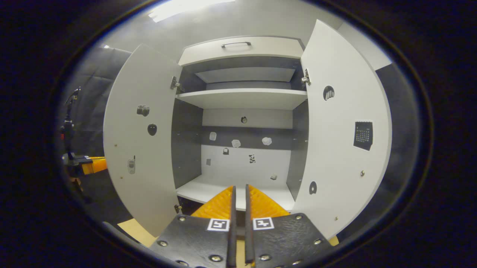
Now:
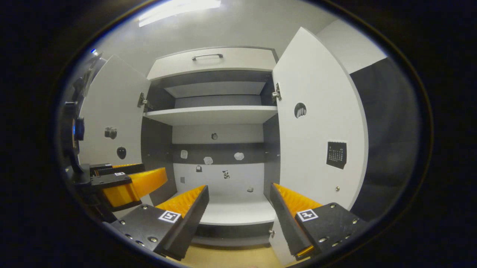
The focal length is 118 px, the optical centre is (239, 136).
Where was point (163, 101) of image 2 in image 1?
[194, 85]
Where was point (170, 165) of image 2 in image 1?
[198, 146]
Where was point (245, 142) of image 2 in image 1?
[274, 127]
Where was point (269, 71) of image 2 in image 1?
[298, 58]
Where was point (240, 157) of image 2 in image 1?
[267, 142]
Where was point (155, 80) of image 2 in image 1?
[186, 66]
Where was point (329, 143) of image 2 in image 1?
[356, 123]
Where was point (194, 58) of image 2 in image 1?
[223, 45]
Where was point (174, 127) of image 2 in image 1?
[205, 110]
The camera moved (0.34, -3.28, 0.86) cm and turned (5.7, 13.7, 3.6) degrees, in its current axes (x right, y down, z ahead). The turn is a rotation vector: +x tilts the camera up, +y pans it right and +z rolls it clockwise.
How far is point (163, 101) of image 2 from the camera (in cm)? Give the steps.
Match in image 1: (194, 85)
Lens distortion: too large to triangulate
Depth by eye ≈ 50.1 cm
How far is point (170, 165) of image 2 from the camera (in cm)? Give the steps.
Match in image 1: (198, 146)
Lens distortion: too large to triangulate
Depth by eye ≈ 59.5 cm
